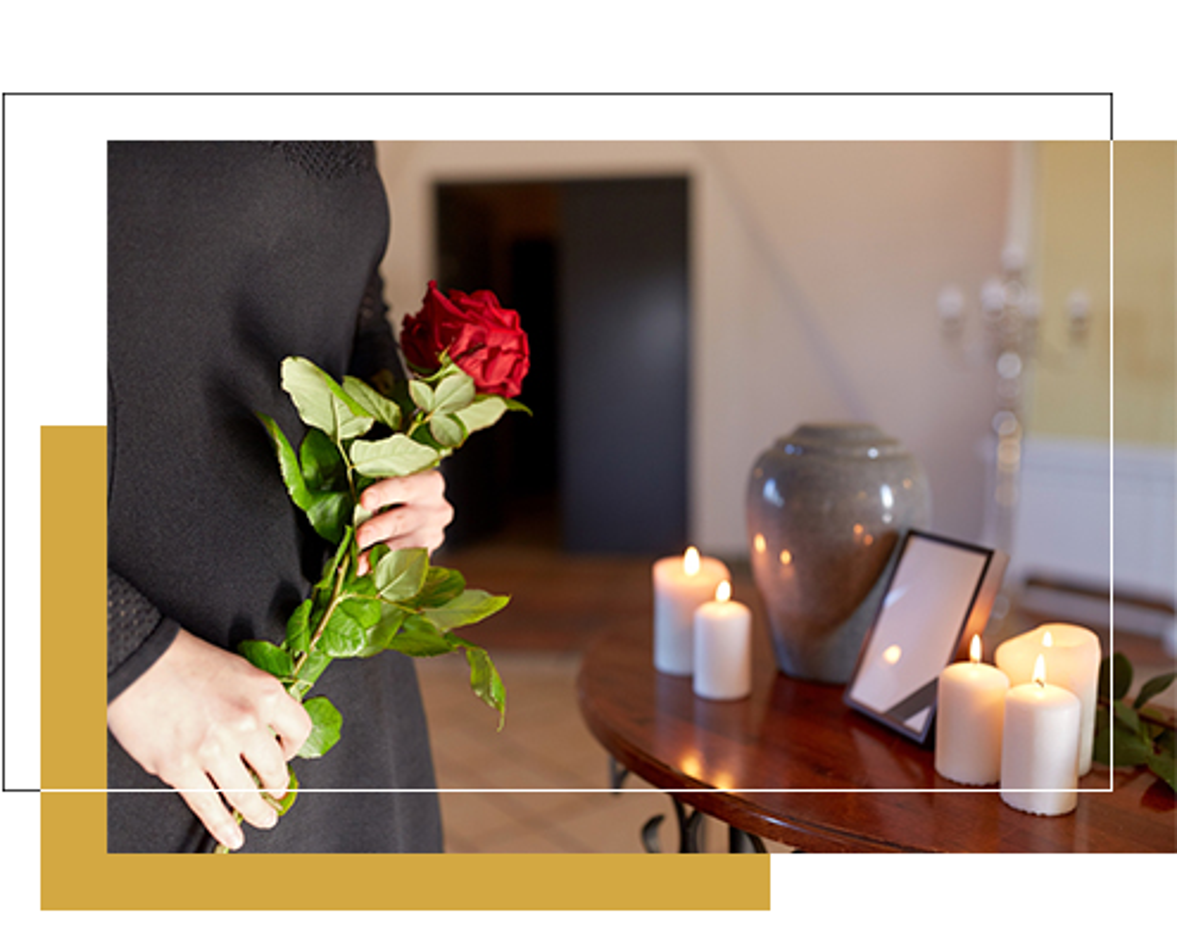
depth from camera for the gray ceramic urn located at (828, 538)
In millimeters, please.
approx. 1317 mm
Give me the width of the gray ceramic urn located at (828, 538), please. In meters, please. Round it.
approx. 0.19 m
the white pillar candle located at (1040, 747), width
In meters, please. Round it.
approx. 0.06 m
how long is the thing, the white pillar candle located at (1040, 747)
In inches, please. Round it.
approx. 5 in
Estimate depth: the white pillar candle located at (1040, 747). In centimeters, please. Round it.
approx. 109 cm
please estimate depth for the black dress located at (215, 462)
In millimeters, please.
approx. 1029 mm
